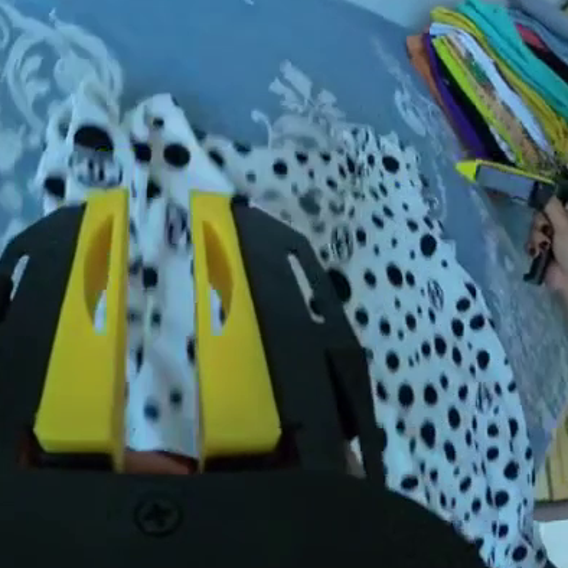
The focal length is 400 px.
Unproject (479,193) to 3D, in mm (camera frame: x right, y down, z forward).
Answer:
(450, -180, 874)

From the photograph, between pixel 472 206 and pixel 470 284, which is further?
pixel 472 206

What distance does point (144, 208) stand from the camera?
30.9 cm

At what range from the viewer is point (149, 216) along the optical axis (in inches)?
12.46

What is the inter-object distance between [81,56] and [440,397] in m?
0.579

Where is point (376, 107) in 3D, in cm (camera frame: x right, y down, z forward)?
(18.4, -30.9, 70.1)

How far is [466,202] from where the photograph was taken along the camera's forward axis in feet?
2.643

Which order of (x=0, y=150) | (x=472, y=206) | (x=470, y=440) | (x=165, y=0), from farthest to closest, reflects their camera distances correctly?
(x=472, y=206), (x=470, y=440), (x=165, y=0), (x=0, y=150)

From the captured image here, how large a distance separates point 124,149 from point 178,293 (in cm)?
12.5

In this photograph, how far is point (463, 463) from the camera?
500 millimetres

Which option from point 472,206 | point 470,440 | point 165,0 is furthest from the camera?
point 472,206

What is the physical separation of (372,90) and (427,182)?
0.200 meters

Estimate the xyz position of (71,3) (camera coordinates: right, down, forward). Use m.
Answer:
(-0.223, -0.314, 0.336)

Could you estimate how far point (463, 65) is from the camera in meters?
0.845

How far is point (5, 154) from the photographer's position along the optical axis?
25.3cm

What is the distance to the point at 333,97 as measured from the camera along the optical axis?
607 millimetres

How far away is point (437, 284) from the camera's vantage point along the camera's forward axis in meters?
0.581

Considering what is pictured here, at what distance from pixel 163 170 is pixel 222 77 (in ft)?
0.638

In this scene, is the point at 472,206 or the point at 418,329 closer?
the point at 418,329

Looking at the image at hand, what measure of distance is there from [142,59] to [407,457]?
529mm

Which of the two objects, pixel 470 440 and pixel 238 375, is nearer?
pixel 238 375

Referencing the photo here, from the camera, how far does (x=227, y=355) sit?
0.080 meters

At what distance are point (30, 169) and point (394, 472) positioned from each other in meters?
0.459
